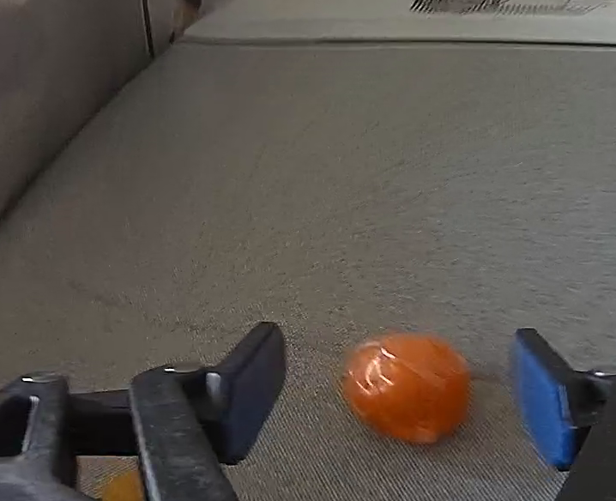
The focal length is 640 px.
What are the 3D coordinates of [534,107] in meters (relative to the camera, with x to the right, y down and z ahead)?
(0.110, -0.069, 0.293)

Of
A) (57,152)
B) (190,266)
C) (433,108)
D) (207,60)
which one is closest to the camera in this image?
(190,266)

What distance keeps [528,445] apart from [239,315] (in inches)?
4.86

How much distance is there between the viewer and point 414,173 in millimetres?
285

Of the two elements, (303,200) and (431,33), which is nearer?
(303,200)

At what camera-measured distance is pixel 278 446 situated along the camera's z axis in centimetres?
21.7

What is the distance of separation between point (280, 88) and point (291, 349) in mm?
172

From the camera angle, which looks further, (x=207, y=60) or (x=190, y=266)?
(x=207, y=60)

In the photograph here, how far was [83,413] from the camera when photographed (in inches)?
3.68

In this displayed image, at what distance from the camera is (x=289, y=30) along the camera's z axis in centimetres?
39.7

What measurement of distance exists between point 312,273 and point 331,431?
0.072m

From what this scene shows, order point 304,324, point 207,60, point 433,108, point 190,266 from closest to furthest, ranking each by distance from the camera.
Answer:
1. point 304,324
2. point 190,266
3. point 433,108
4. point 207,60

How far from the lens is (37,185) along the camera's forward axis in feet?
1.095

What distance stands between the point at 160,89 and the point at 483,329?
25.5 cm

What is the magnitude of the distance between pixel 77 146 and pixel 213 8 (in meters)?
0.162

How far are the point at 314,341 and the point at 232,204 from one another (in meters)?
0.091

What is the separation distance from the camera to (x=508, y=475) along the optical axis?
0.616 ft

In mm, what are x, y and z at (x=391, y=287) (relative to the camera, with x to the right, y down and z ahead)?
(32, 15, 248)

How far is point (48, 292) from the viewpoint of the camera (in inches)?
11.23

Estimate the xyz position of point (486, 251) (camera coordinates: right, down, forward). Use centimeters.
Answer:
(7.0, 0.1, 24.7)

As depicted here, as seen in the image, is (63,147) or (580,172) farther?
(63,147)

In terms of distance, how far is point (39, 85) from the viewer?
1.024 feet

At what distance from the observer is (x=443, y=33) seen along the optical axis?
35.5cm
